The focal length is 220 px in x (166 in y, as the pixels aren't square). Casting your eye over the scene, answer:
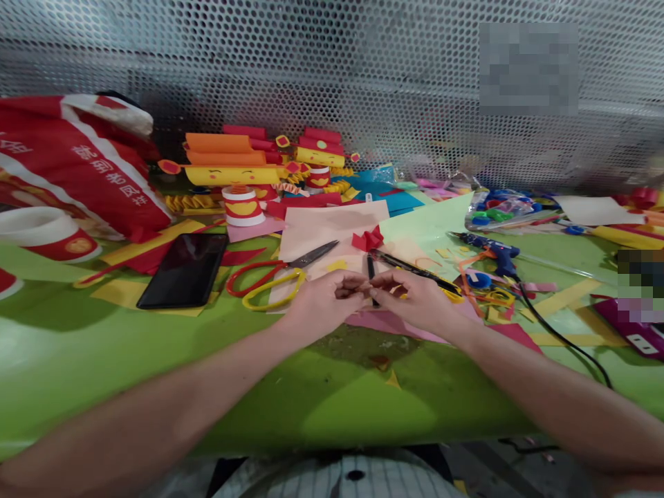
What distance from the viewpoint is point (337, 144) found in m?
0.474

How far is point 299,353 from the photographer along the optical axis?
0.803 feet

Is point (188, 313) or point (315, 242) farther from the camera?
point (315, 242)

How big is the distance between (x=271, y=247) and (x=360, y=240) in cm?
15.8

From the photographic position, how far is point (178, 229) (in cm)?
39.7

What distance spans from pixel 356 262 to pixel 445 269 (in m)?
0.148

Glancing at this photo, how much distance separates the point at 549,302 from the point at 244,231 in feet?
1.761

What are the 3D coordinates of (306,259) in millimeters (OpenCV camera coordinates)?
(-41, 23, 358)

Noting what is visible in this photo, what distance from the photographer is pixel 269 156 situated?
0.392 m

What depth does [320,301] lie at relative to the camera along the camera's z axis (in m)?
0.218

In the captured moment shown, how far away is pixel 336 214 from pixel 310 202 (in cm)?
8.7

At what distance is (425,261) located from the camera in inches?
13.87

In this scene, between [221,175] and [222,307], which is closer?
[222,307]

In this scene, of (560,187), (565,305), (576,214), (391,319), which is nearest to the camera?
(391,319)

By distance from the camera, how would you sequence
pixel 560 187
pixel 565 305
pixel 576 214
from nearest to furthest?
1. pixel 565 305
2. pixel 576 214
3. pixel 560 187

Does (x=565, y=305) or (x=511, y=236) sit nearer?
(x=565, y=305)

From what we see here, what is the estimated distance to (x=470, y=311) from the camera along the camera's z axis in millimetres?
302

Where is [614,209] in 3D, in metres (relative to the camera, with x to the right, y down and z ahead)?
(0.743, -0.137, 0.535)

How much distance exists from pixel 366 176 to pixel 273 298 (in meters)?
0.454

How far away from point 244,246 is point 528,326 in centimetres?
46.3

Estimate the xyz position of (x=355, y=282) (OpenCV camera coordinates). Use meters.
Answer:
(0.029, 0.054, 0.259)

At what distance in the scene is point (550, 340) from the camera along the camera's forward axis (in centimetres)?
27.0

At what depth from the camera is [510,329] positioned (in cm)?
27.9
